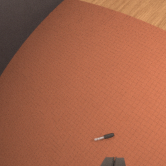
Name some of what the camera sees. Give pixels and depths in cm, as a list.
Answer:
- plug [105,136]: 40.1 cm

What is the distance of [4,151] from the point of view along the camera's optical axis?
55.4cm

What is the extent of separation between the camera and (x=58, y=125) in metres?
0.49

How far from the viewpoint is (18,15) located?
64.1 cm

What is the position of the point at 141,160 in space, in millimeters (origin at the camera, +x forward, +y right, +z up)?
(350, 145, -202)

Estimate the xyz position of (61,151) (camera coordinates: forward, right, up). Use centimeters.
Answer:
(45.2, -7.5, -20.6)

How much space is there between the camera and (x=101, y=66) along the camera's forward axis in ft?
1.65

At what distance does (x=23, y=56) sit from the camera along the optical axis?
0.70 metres

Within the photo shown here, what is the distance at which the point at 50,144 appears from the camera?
47.6cm

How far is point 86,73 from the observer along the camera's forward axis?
1.694ft

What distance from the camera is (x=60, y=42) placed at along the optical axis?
625mm
